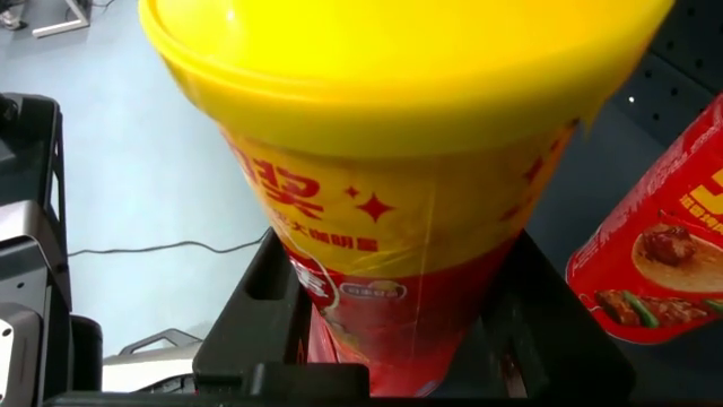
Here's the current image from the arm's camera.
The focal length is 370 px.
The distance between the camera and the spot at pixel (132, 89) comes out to 1.84 m.
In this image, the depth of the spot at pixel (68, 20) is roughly 2.14 m.
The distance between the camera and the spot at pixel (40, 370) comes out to 0.34 m.
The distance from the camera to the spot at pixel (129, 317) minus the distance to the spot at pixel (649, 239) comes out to 1.04 m.
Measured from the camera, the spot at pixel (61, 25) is 2.14 m away.
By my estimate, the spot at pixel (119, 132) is 1.68 m from the camera.
